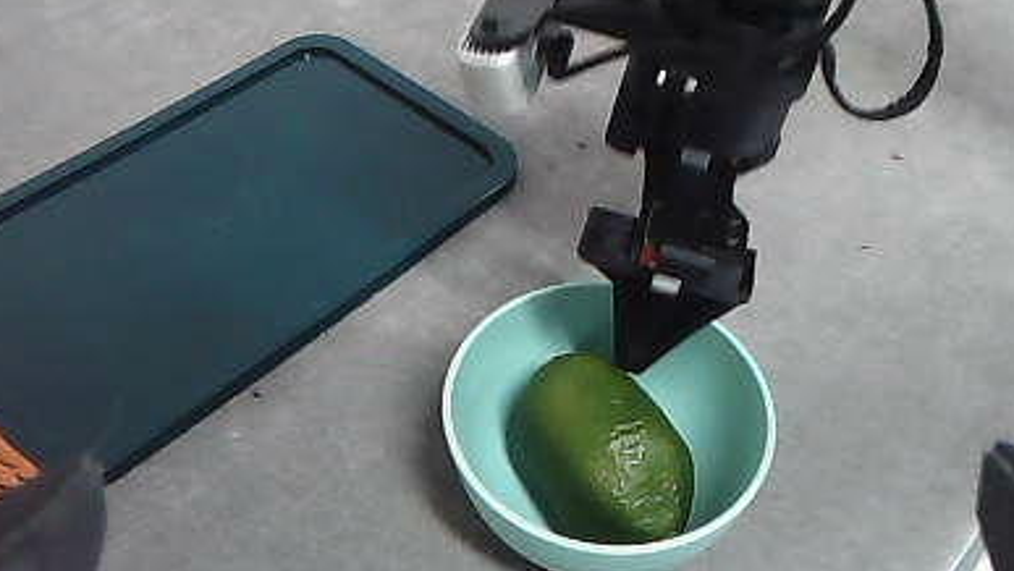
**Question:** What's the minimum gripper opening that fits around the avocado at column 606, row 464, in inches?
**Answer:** About 2.4 in.

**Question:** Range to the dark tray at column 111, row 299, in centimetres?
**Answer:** Around 52.6 cm.

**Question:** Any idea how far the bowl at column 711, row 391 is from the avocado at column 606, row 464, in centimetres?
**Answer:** Around 5.8 cm.

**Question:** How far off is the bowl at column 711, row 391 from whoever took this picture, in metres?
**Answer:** Roughly 0.471 m.

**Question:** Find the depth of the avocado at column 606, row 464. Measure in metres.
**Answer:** The camera is 0.440 m from the avocado at column 606, row 464.

